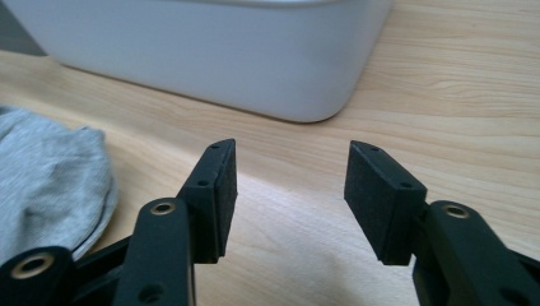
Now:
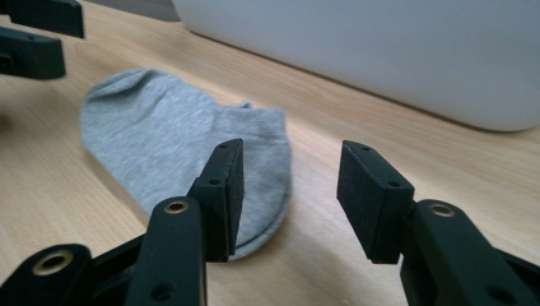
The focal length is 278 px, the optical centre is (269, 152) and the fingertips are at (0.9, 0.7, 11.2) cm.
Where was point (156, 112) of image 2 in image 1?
[1, 147]
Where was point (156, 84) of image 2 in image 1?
[3, 120]
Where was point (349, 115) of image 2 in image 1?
[194, 125]
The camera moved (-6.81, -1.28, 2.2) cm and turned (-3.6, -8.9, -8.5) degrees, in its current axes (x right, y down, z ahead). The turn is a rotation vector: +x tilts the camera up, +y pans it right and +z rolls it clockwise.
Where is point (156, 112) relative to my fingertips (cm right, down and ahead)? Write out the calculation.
Same point in image 1: (1, 147)
Lens distortion: small
Without the rotation = (1, 147) rotated by (3.6, 8.9, 8.5) degrees = (77, 99)
Disparity in x = 77 - 156 = -79 px
Pixels from centre = 77 - 269 = -192 px
Depth = (focal length × move right - pixels from centre × move ahead) / disparity = (278 × (-6.81) - (-192) × 2.2) / (-79) = (-1893.18 - (-422.4)) / (-79) = -1470.78 / (-79) = 18.6 cm
Right of the camera = (x - centre x) × depth / focal length = (156 - 269) × 18.6 / 278 = -7.6 cm
Down from the camera = (y - centre y) × depth / focal length = (112 - 152) × 18.6 / 278 = -2.7 cm
Offset = (right, down, depth) - fingertips = (-7.6, -2.7, 18.6) - (0.9, 0.7, 11.2) = (-8.5, -3.4, 7.4) cm
Between the fingers? no
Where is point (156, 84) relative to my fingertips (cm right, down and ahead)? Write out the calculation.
Same point in image 1: (3, 120)
Lens distortion: small
Without the rotation = (3, 120) rotated by (3.6, 8.9, 8.5) degrees = (80, 75)
Disparity in x = 80 - 156 = -76 px
Pixels from centre = 80 - 269 = -189 px
Depth = (focal length × move right - pixels from centre × move ahead) / disparity = (278 × (-6.81) - (-189) × 2.2) / (-76) = (-1893.18 - (-415.8)) / (-76) = -1477.38 / (-76) = 19.4 cm
Right of the camera = (x - centre x) × depth / focal length = (156 - 269) × 19.4 / 278 = -7.9 cm
Down from the camera = (y - centre y) × depth / focal length = (84 - 152) × 19.4 / 278 = -4.7 cm
Offset = (right, down, depth) - fingertips = (-7.9, -4.7, 19.4) - (0.9, 0.7, 11.2) = (-8.8, -5.4, 8.2) cm
Between the fingers? no
